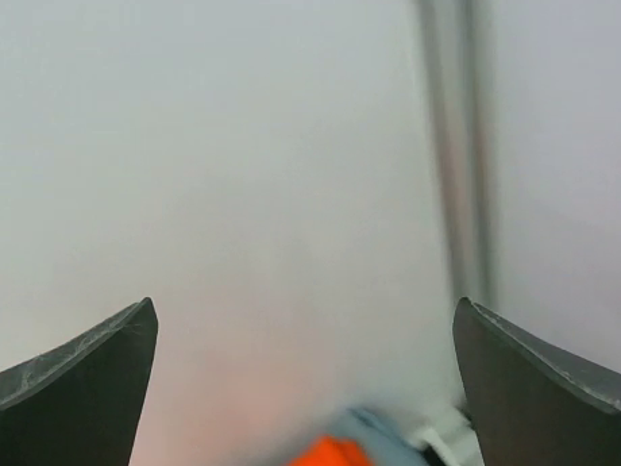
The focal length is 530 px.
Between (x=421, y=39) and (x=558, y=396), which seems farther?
(x=421, y=39)

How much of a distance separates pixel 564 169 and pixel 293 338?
204 mm

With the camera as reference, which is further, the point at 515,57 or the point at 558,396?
the point at 515,57

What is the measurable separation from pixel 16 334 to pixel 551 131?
0.312m

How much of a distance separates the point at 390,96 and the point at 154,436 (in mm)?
276

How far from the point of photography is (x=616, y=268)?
29.1cm

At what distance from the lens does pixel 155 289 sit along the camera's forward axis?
305mm

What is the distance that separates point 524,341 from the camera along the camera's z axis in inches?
4.32

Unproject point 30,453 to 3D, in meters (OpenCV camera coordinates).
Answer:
(-0.044, 0.035, 0.082)

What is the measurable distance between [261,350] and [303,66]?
19.2cm

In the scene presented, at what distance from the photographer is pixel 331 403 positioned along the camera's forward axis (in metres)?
0.427

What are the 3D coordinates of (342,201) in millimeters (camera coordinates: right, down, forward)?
(20, -19, 327)

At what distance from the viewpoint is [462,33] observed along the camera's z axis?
298 millimetres

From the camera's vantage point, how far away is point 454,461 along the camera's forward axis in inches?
18.57

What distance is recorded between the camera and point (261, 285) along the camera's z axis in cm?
33.5

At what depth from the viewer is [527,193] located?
322 millimetres

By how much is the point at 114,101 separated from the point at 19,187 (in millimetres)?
60

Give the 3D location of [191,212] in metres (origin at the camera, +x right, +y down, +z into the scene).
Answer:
(-0.065, -0.011, 0.289)

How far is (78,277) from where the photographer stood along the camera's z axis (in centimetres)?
28.2

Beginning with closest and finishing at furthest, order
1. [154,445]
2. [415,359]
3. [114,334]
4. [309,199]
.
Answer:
[114,334] < [309,199] < [154,445] < [415,359]

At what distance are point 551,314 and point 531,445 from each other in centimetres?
28.4

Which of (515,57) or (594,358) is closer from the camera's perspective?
(515,57)

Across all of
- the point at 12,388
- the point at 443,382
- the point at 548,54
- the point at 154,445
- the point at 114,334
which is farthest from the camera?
the point at 443,382
